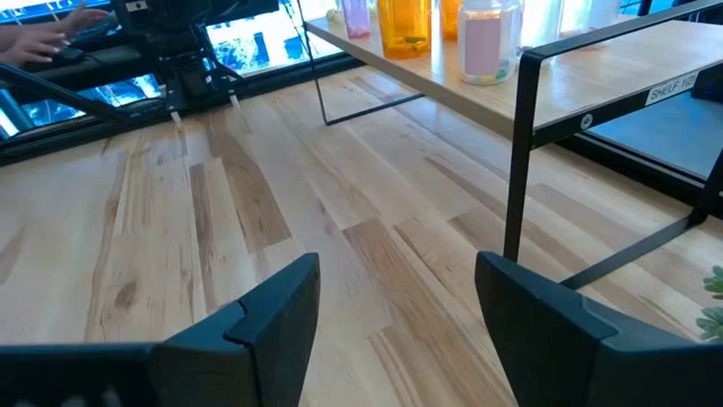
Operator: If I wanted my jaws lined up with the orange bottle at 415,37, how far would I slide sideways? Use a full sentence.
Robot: In the left-right direction, the orange bottle at 415,37 is displaced from the claw by 24 millimetres to the right.
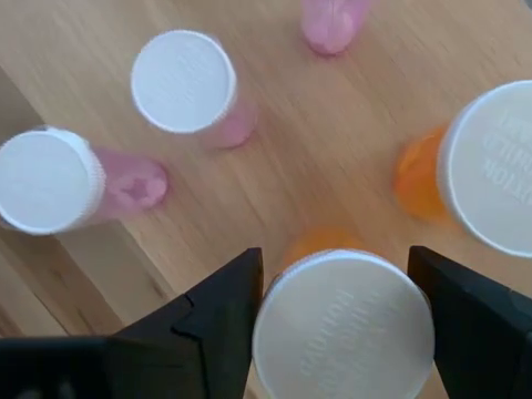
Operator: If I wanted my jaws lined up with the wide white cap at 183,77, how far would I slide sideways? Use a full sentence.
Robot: In the left-right direction, the wide white cap at 183,77 is displaced from the claw by 42 millimetres to the left.
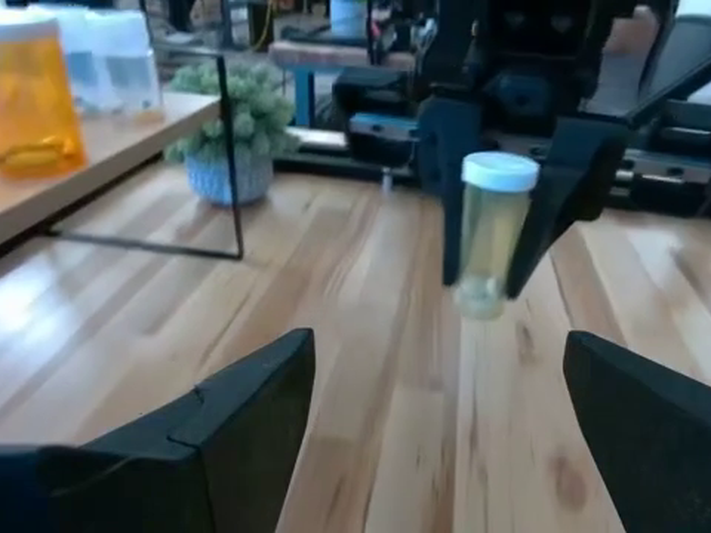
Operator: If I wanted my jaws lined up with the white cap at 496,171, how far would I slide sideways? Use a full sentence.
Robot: In the left-right direction, the white cap at 496,171 is displaced from the claw by 20 millimetres to the right.
